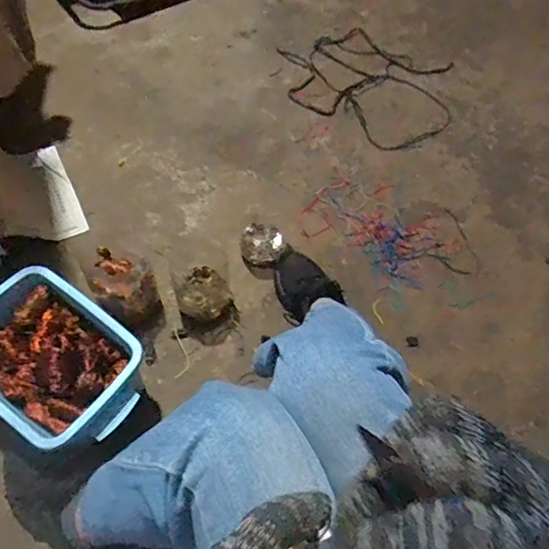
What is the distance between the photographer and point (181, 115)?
115.5cm

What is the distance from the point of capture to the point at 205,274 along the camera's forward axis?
0.907 meters

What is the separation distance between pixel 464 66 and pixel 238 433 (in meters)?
1.282

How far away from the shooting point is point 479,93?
1.239 metres

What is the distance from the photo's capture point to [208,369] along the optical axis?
0.887m

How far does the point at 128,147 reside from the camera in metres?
1.105

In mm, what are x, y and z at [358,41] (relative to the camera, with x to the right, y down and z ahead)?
(219, -603, 1272)

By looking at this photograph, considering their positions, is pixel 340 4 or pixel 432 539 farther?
pixel 340 4

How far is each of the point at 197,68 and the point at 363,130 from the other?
44.8cm

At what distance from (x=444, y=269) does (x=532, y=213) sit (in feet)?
0.919

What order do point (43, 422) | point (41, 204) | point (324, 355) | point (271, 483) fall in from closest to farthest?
1. point (271, 483)
2. point (324, 355)
3. point (43, 422)
4. point (41, 204)

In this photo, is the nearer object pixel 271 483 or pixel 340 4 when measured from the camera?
pixel 271 483

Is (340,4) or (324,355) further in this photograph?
(340,4)

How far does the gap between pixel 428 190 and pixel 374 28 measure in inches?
21.48

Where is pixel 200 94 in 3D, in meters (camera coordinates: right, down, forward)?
(-0.180, -0.439, 1.194)

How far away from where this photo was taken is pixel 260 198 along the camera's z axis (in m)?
1.078

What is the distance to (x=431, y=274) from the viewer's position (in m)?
1.001

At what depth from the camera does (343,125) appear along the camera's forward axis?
1.156 metres

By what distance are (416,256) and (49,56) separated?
100.5 cm

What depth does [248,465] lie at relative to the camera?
0.410m

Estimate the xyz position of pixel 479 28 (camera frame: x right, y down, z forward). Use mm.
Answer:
(577, -693, 1380)

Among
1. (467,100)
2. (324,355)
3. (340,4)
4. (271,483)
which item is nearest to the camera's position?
(271,483)

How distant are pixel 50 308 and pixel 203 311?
25.4 centimetres
